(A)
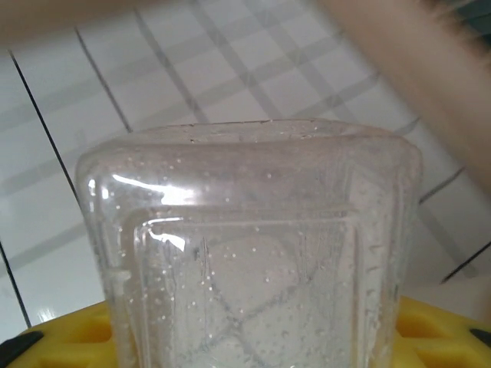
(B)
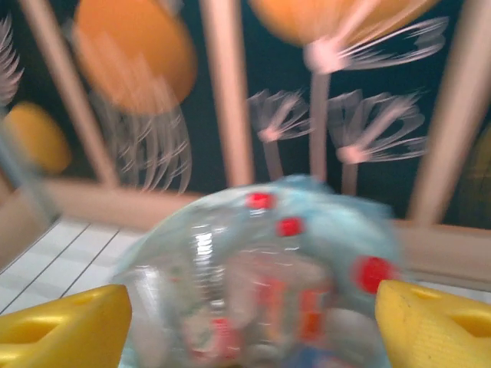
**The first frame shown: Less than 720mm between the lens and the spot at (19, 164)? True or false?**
true

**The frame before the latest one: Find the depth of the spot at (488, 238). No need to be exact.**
That's 422mm.

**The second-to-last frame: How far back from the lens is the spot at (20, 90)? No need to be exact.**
About 434mm.

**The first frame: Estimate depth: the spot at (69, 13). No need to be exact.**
Around 490mm.

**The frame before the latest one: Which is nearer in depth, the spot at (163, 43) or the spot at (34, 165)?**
Should be the spot at (34, 165).

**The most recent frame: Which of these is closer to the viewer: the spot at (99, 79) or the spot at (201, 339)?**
The spot at (201, 339), I think.

